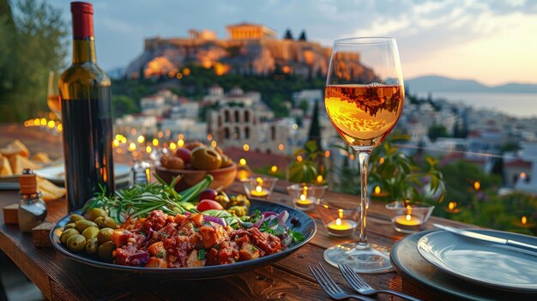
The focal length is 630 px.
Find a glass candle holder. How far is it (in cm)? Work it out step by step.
Location: (409, 215)
Opposite edges: (390, 215), (431, 213)
Size in the image = sqrt((431 - 390)^2 + (215 - 213)^2) = 41 px
Real size ≈ 5.5 cm
Distance = focal length * real size / size in the image = 630 * 5.5 / 41 = 84.5 cm
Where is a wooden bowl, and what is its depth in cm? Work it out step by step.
Location: (198, 176)
Opposite edges: (157, 175), (236, 175)
Size in the image = 236 - 157 = 79 px
Real size ≈ 12.7 cm
Distance = focal length * real size / size in the image = 630 * 12.7 / 79 = 101.3 cm
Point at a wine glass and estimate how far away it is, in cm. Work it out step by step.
Location: (364, 123)
Opposite edges: (360, 271), (365, 38)
Size in the image = sqrt((365 - 360)^2 + (271 - 38)^2) = 233 px
Real size ≈ 25.9 cm
Distance = focal length * real size / size in the image = 630 * 25.9 / 233 = 70.0 cm
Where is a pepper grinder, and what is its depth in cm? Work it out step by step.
Location: (30, 202)
Opposite edges: (27, 169), (31, 231)
Size in the image = sqrt((31 - 27)^2 + (231 - 169)^2) = 62 px
Real size ≈ 8.3 cm
Distance = focal length * real size / size in the image = 630 * 8.3 / 62 = 84.3 cm
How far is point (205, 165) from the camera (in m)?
1.021
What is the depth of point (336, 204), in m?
0.821
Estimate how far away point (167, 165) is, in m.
1.030
